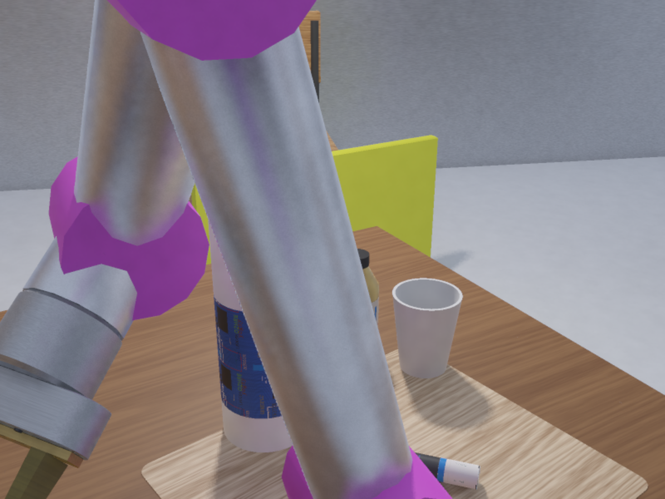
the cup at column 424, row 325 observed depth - 78.1 cm
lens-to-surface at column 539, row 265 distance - 259.7 cm
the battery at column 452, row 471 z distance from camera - 65.3 cm
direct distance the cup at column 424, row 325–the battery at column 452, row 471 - 17.4 cm
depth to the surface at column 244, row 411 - 68.7 cm
